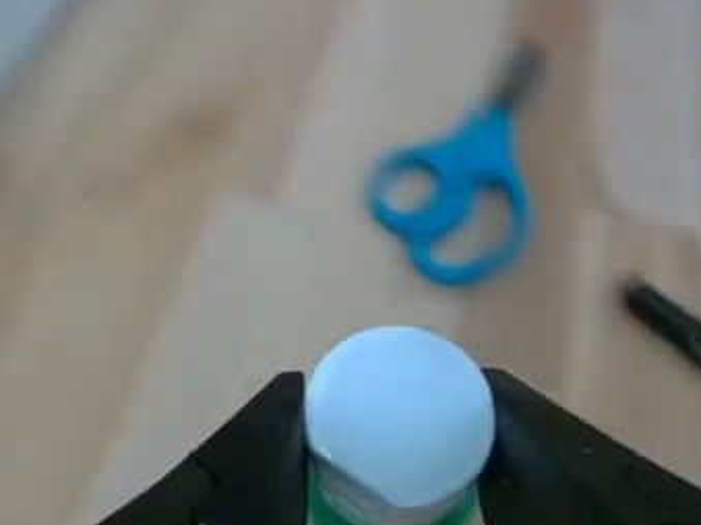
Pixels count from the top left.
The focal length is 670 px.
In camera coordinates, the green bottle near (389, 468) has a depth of 8.7 centimeters.
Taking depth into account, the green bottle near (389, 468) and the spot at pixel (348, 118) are 19.9 centimeters apart.
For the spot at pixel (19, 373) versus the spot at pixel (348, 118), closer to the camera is the spot at pixel (19, 373).
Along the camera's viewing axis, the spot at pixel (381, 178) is 24.9 centimeters out.
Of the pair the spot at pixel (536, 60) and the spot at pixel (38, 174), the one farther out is the spot at pixel (536, 60).
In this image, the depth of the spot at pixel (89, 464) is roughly 19.0 centimeters.
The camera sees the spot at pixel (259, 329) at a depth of 21.6 centimeters.
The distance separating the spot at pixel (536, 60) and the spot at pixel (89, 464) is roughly 23.3 centimeters.
